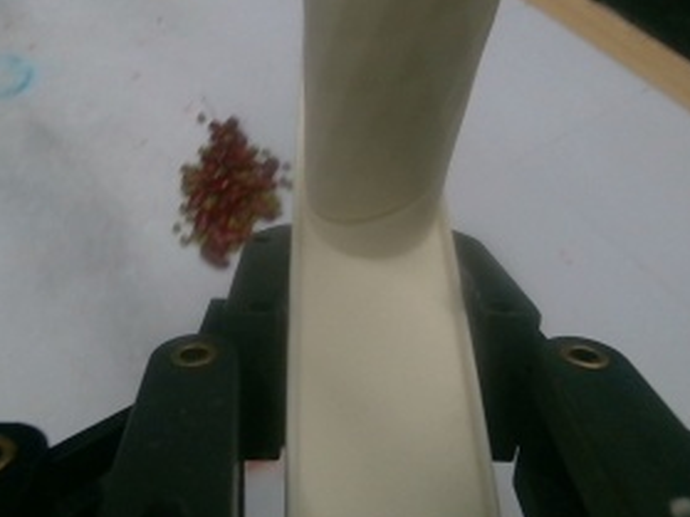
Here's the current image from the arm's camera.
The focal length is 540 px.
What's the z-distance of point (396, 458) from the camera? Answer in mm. 73 mm
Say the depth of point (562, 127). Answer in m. 0.356 m
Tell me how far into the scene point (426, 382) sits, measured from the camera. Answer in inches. 3.1 in
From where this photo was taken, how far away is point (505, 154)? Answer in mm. 334 mm
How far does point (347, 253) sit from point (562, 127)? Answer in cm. 31.1 cm
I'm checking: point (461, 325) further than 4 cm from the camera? yes
